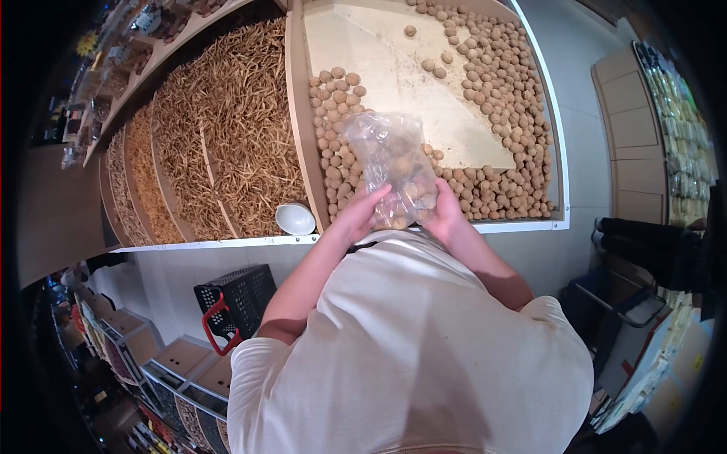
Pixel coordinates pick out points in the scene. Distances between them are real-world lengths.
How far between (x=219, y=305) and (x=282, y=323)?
2.638 feet

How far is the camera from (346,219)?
16.86 inches

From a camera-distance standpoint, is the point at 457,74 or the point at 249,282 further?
the point at 249,282

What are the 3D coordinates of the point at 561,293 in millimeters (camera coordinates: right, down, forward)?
(1376, 409, 1233)

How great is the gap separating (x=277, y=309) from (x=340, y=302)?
0.491ft

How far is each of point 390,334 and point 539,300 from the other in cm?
23.6

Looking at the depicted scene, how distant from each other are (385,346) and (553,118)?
0.749 meters

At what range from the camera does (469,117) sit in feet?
1.650

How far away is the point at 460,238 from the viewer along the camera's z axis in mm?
413

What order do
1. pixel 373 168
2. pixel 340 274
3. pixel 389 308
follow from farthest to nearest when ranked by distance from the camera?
pixel 373 168
pixel 340 274
pixel 389 308

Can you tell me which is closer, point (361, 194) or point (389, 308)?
point (389, 308)

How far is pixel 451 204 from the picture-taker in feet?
1.378

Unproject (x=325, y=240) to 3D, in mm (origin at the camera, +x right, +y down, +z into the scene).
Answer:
(-87, 6, 425)

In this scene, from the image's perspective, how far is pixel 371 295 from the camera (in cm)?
31.3

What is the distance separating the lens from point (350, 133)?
515 mm

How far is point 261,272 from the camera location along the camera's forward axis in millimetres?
1437

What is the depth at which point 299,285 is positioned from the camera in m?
0.408

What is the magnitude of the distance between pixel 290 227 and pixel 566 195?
0.804 m

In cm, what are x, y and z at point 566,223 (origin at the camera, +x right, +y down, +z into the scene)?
(58.0, -4.1, 51.0)

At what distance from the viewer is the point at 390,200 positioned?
1.537 feet

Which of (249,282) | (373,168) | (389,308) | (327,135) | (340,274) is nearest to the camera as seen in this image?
(389,308)

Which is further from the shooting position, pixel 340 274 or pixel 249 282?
pixel 249 282

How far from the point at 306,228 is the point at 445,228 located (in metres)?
0.375
